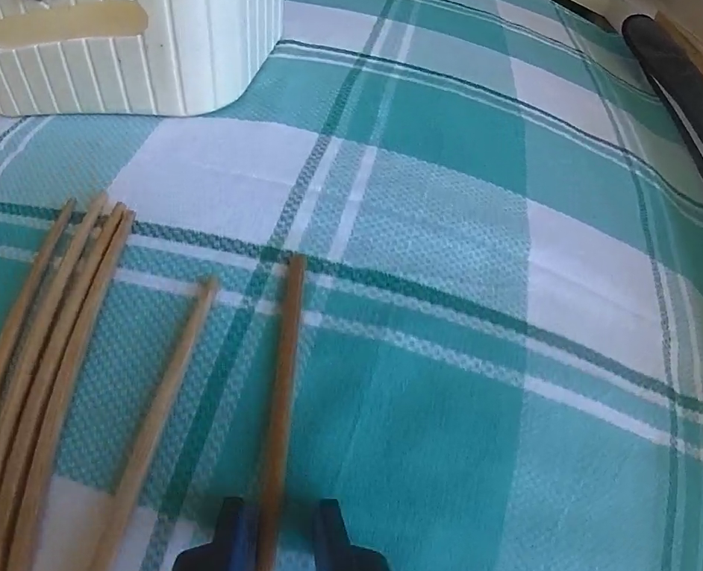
Query: Let me know whether the point at <420, 441> is farther from the camera than 10cm. Return JSON.
Result: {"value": true}
Query: Let me check the distance from the point at <216, 495> to the point at <668, 342>. Answer in cm. Return JSON.
Result: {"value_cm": 20.1}
Query: Identify whichever of the point at <136, 493> and the point at <478, 106> lies farther from the camera. Return JSON.
Result: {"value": "point at <478, 106>"}
Query: What's the depth of the point at <668, 342> in this frame in cm? Return JSON.
Result: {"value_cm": 17.7}
Query: What distance is the point at <216, 495> from the camera at in cm? Return JSON.
Result: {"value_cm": 11.4}
